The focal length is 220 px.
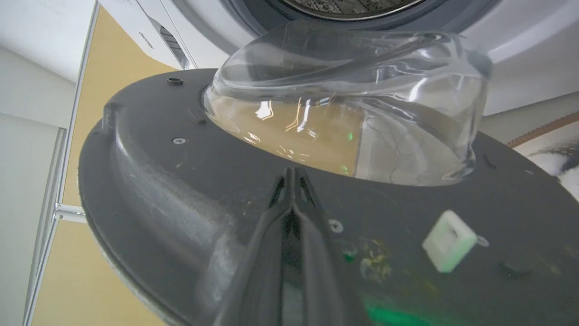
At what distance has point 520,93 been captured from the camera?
387 millimetres

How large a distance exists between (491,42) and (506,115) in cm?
29.6

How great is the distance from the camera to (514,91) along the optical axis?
1.258 ft

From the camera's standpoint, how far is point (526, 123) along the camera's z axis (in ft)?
1.45

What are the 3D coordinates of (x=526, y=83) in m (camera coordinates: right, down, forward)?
(0.400, -0.130, 0.354)

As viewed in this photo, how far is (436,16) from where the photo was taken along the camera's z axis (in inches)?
11.78

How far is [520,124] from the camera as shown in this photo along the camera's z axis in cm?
45.2

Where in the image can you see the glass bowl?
(343, 113)

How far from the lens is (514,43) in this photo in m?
0.28

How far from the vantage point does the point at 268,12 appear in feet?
1.25

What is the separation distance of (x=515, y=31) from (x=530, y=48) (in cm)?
3.2

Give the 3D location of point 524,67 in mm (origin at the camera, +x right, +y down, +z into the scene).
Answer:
(350, -140, 312)

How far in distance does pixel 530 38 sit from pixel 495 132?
12.61 inches

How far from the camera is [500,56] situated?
30.2 cm
